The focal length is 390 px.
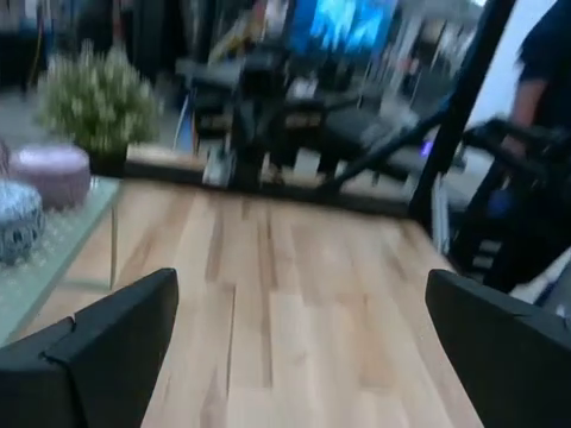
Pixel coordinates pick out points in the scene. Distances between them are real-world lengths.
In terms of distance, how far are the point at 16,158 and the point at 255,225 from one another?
0.37 metres

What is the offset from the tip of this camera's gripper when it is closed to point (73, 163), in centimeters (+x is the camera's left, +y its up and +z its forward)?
(18.2, 6.2, 20.2)

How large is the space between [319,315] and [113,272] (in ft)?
0.83

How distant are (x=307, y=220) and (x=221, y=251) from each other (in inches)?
7.47

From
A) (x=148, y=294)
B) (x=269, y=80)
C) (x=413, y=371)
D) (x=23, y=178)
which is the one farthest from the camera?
(x=269, y=80)

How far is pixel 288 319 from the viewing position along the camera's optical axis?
1.476 feet

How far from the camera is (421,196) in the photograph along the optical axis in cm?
72.1

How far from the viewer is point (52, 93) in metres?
0.55

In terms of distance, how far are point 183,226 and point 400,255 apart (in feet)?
1.14

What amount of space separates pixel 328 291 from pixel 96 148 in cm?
42.1

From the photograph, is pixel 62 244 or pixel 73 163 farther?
pixel 73 163

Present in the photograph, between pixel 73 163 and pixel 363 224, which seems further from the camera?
pixel 363 224

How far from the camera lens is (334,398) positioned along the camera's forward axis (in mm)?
369

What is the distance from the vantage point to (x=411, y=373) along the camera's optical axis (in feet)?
1.37

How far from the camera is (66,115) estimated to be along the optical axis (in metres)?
0.55

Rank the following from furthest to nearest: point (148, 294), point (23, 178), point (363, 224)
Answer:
point (363, 224) → point (23, 178) → point (148, 294)

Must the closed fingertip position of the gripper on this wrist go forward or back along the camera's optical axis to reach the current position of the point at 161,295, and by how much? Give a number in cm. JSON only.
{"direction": "back", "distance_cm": 1.8}

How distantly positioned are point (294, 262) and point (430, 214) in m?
0.31

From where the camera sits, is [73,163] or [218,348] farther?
[218,348]

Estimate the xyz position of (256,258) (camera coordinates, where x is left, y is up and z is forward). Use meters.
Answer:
(0.042, -0.063, 0.542)

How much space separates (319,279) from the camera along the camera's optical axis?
53.0 centimetres

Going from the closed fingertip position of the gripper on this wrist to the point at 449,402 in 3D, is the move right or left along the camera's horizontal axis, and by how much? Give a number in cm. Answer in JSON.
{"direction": "right", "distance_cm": 16.1}

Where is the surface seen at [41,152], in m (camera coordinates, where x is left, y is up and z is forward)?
(0.198, 0.050, 0.303)

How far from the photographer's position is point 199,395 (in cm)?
34.1

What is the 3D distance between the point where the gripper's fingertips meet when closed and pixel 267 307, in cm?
36.4

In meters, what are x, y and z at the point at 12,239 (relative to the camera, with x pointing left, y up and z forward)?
(0.178, -0.017, 0.242)

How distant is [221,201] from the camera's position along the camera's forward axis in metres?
0.67
